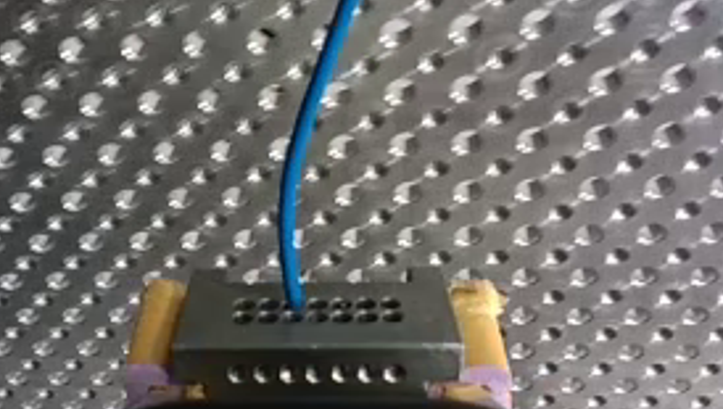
spatial distance the spot at pixel (320,273) to the spot at pixel (365,265) (m) = 0.017
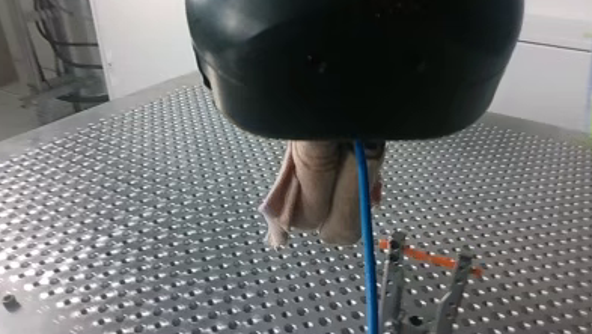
spatial distance the spot at pixel (258,149) to the spot at pixel (219,124) (m) = 0.106
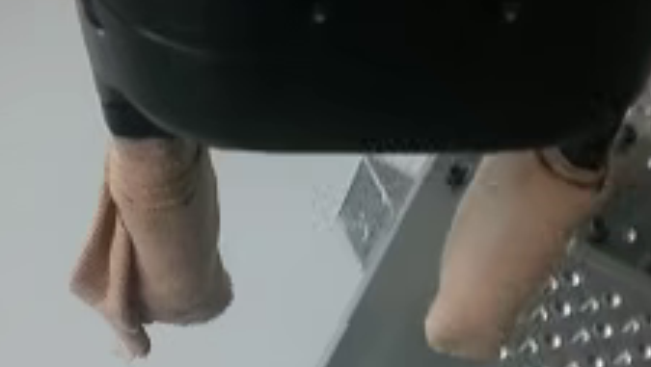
spatial distance the spot at pixel (577,273) to the spot at pixel (614,278) (m) = 0.019
